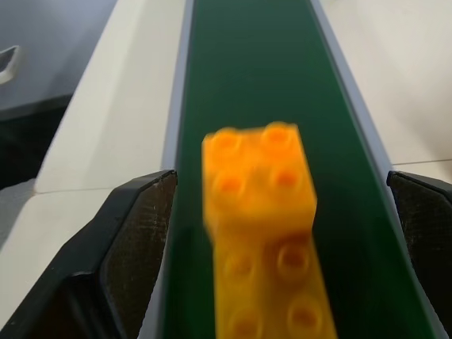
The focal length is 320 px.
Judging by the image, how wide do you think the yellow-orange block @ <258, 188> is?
32 millimeters
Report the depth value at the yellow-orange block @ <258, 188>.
91 millimeters
